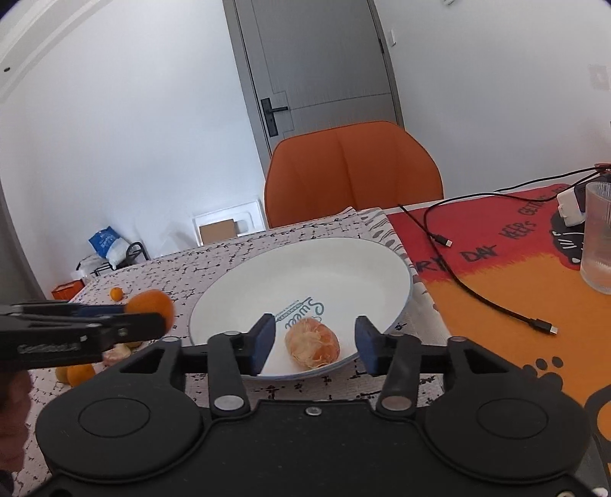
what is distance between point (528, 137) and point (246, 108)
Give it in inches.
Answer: About 57 inches.
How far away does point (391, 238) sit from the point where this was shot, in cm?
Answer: About 36 centimetres.
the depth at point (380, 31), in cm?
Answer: About 129 centimetres.
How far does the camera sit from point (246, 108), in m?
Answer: About 1.49 metres.
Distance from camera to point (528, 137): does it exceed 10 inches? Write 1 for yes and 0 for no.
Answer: 1
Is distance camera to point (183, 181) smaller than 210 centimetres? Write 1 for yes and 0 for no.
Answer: 1
